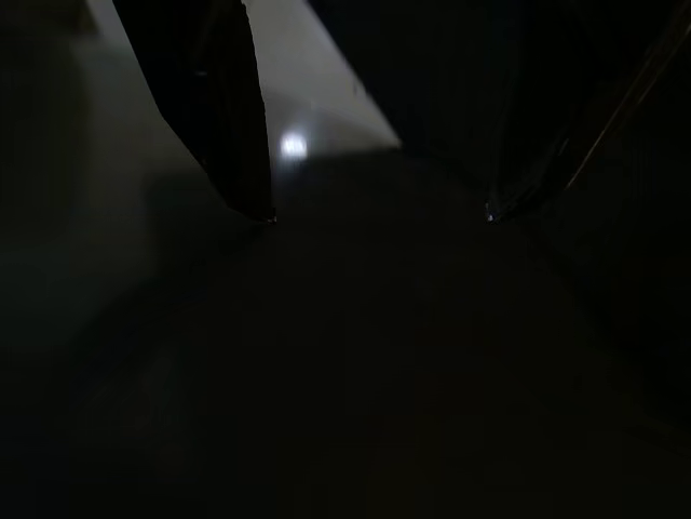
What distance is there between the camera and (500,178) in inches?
3.88

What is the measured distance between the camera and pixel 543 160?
8.3 cm
